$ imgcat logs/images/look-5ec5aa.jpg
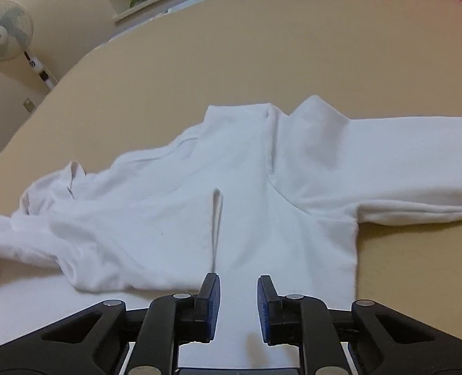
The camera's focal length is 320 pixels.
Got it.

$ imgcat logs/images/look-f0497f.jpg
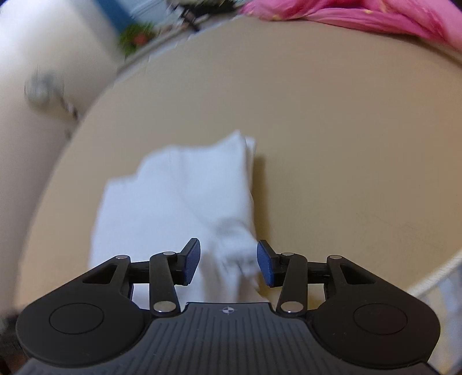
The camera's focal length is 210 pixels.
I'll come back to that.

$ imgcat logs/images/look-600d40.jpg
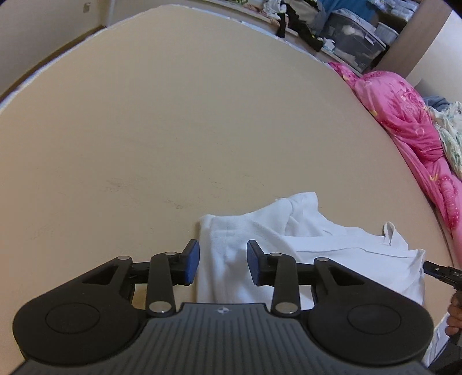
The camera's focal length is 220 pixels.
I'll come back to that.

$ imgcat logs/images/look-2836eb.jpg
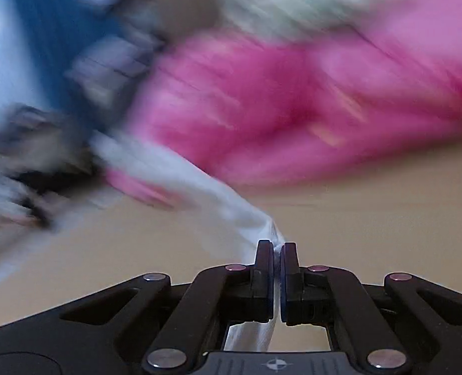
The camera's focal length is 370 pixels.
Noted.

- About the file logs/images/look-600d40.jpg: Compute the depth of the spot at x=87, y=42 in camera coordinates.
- Around 14.0 inches
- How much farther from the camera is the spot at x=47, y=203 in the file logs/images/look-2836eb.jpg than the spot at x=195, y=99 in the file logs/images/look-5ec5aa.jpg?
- 50.1 inches
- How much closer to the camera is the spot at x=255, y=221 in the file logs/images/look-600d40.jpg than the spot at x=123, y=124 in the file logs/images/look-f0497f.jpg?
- 16.8 inches
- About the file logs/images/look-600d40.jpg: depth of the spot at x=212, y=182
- Around 10.1 inches
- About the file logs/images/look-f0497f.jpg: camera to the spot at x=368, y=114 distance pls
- Around 10.6 inches
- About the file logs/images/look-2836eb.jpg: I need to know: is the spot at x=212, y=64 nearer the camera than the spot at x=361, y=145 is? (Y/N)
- N
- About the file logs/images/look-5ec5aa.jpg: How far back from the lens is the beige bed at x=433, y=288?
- Around 7.0 inches
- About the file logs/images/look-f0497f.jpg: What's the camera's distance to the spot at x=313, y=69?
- Around 15.5 inches
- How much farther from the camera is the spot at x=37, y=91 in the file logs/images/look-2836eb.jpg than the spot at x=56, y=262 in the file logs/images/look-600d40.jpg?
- 83.6 inches
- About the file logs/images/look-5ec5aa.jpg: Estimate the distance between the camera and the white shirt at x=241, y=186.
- Around 11.4 inches
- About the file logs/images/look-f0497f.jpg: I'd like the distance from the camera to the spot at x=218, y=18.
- Around 56.1 inches
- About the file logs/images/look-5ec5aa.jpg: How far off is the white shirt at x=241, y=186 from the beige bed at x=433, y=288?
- Around 7.2 inches
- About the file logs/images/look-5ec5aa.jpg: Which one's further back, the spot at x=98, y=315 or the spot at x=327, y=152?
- The spot at x=327, y=152
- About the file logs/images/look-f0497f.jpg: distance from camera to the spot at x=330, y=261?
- Around 3.5 inches
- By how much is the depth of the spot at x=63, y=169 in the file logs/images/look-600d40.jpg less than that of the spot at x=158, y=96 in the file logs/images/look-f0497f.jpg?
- 17.9 inches
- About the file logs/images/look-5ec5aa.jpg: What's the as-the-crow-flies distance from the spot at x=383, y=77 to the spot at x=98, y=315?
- Around 16.4 inches
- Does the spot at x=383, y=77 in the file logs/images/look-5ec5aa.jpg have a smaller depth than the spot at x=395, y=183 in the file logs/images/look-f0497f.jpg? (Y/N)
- N
